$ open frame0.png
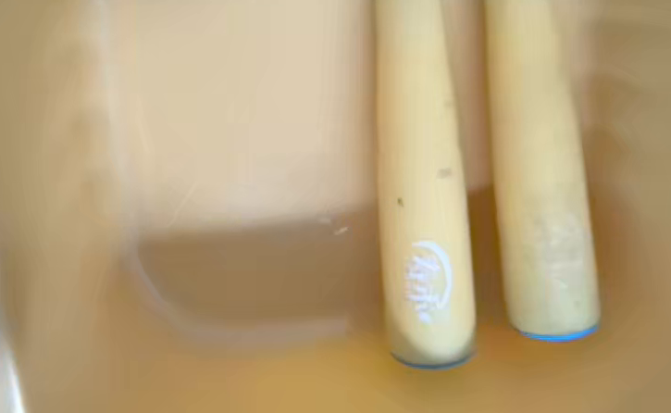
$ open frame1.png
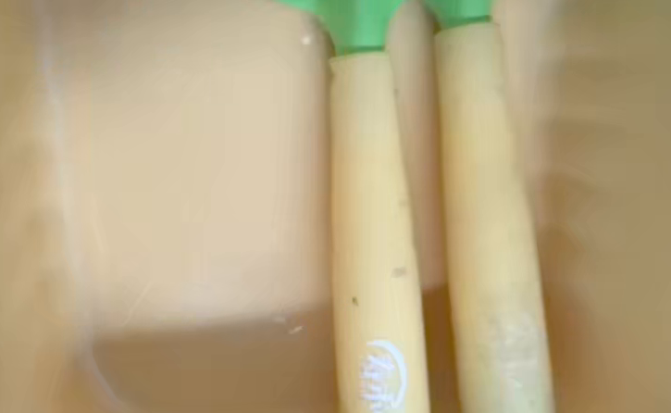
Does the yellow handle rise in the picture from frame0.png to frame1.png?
no
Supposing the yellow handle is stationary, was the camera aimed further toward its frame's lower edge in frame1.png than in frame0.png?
no
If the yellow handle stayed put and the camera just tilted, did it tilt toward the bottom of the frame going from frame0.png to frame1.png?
no
